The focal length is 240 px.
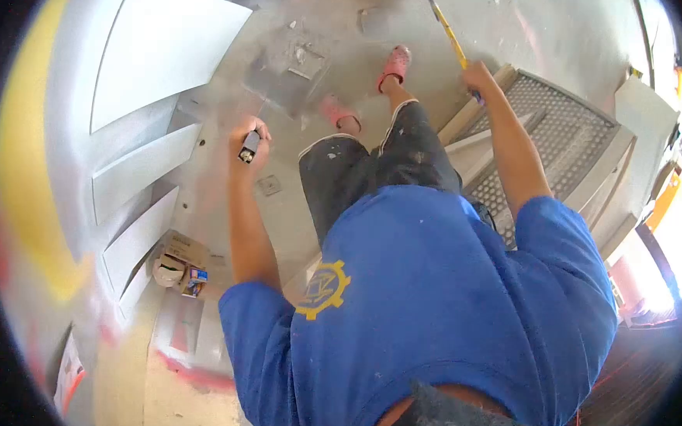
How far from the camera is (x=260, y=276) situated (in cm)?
40.7

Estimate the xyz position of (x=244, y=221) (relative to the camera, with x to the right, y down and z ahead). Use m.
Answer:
(-0.164, 0.016, 0.383)

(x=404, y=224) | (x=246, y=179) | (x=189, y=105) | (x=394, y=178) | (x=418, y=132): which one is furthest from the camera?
(x=189, y=105)

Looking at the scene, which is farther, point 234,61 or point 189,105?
point 189,105

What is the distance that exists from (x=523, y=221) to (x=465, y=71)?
38.6 cm

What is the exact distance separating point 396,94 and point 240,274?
0.811 metres

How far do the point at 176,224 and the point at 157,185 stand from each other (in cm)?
44.4

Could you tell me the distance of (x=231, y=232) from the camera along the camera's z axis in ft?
1.262

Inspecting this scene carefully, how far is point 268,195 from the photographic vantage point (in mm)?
1411

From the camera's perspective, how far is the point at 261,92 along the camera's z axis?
0.949 m

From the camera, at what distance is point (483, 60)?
93.5 centimetres

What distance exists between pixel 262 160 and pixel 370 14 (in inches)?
38.29

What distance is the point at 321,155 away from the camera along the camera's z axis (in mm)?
717

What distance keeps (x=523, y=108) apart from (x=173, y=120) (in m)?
1.853

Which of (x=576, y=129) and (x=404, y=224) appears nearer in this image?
(x=404, y=224)

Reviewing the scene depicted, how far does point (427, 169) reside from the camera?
0.521 metres

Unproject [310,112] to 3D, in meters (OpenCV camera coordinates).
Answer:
(-0.150, -0.473, 1.050)

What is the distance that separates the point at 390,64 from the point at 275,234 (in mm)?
1213

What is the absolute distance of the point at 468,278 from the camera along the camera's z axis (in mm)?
199

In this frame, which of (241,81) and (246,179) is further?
(241,81)

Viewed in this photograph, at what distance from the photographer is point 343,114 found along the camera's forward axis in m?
1.091

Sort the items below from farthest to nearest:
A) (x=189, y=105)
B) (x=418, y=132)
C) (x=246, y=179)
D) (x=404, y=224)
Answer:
(x=189, y=105), (x=418, y=132), (x=246, y=179), (x=404, y=224)

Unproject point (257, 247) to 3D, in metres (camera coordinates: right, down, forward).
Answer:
(-0.145, 0.061, 0.396)
